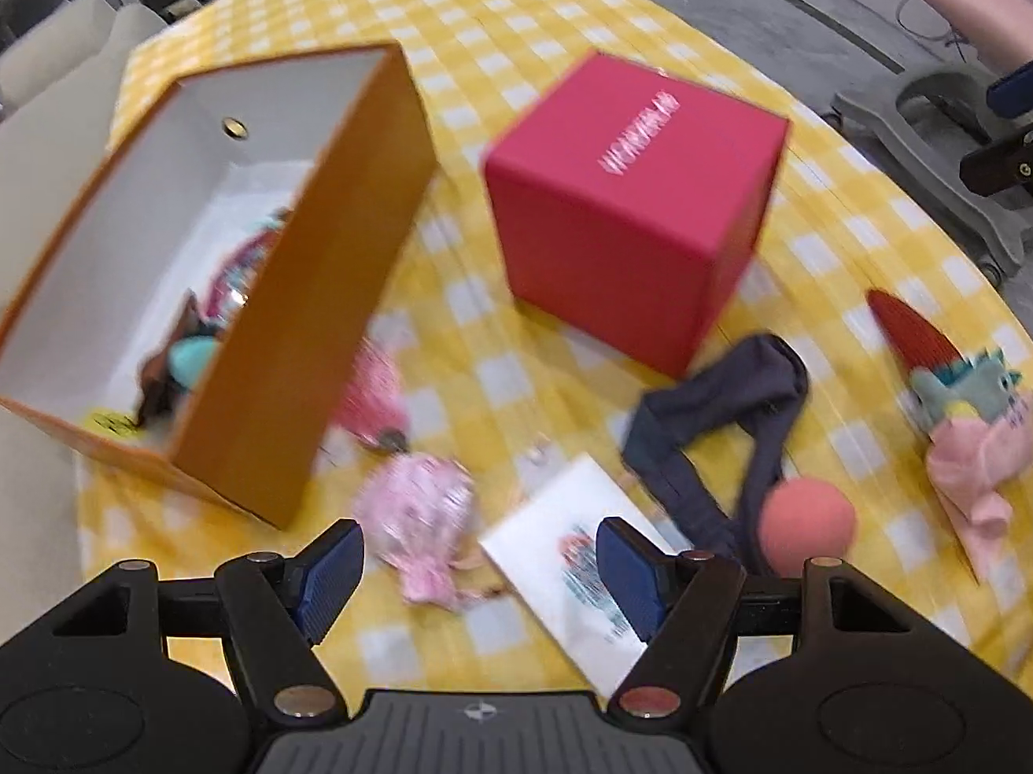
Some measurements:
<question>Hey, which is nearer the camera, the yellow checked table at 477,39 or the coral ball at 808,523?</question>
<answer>The coral ball</answer>
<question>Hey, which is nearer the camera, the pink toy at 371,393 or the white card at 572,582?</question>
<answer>The white card</answer>
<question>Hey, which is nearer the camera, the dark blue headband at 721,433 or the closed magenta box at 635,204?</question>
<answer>The closed magenta box</answer>
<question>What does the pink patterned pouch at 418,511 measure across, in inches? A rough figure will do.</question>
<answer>2 in</answer>
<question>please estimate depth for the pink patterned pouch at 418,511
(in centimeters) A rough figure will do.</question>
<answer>27 cm</answer>
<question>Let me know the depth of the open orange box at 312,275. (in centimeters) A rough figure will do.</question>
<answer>29 cm</answer>
